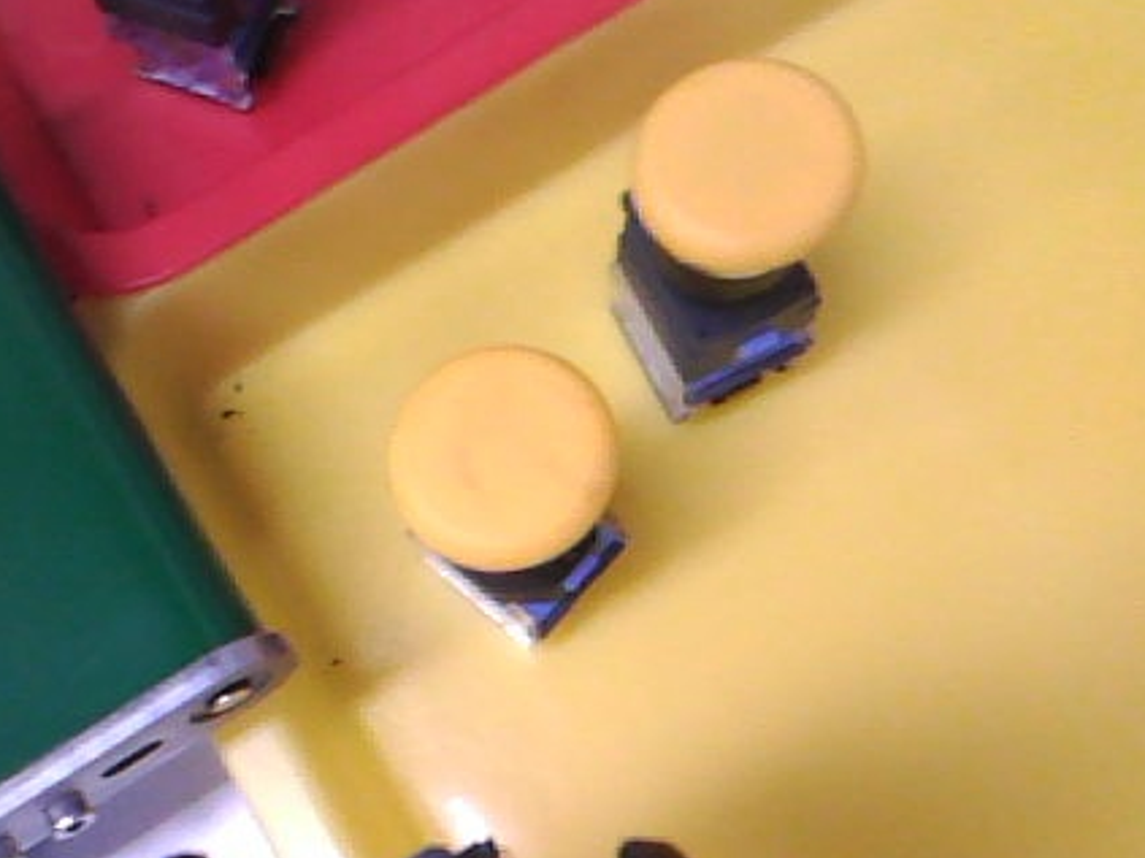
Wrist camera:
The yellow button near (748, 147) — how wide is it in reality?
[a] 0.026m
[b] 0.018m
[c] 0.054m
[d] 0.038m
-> [d] 0.038m
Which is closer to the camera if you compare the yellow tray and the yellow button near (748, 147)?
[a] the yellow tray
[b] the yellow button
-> [b] the yellow button
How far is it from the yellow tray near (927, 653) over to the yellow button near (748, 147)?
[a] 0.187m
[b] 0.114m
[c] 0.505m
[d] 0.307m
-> [b] 0.114m
